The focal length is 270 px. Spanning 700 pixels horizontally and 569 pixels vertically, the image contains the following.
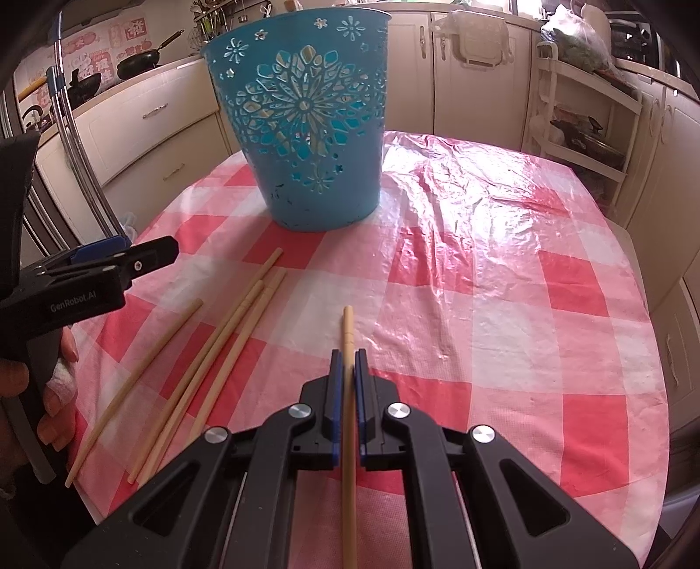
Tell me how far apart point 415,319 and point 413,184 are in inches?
5.95

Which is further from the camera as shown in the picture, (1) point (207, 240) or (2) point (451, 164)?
(2) point (451, 164)

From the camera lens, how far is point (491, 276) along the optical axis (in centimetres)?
15.7

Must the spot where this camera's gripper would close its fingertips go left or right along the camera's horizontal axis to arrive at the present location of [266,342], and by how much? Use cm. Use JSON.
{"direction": "left", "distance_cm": 4.8}

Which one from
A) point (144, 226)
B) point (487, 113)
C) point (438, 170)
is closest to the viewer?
point (438, 170)

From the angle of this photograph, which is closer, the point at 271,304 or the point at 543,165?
the point at 271,304

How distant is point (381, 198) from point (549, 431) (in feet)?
0.70

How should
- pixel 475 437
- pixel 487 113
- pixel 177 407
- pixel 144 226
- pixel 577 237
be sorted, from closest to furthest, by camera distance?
pixel 475 437
pixel 177 407
pixel 577 237
pixel 487 113
pixel 144 226

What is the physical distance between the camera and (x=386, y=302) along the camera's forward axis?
0.15 m

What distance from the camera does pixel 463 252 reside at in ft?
0.57

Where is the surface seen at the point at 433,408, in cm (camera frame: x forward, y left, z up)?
(11.1, -3.8, -5.3)

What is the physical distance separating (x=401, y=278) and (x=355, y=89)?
122mm

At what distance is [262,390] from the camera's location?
4.94 inches

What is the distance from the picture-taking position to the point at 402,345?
13.5 centimetres

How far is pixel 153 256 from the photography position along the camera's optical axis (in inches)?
4.97

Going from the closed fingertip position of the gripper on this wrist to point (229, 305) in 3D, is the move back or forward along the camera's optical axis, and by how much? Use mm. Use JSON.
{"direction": "forward", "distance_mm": 36}

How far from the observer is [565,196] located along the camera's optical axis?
0.21 m

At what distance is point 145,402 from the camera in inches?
4.74

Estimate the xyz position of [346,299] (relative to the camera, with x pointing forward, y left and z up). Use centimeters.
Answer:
(15.9, 0.2, -0.4)

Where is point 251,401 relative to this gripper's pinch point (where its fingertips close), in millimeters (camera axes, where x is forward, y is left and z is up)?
(-7, 51, -18)

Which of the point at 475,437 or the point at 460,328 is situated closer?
the point at 475,437

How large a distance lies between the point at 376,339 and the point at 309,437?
7.8cm

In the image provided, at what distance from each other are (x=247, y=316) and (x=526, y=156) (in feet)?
1.26

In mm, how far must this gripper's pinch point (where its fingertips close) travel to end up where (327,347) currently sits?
18

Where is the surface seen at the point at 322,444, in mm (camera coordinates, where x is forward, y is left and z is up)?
(65, 7, -41)

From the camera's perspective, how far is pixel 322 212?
19.0 centimetres

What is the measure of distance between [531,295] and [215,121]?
1594mm
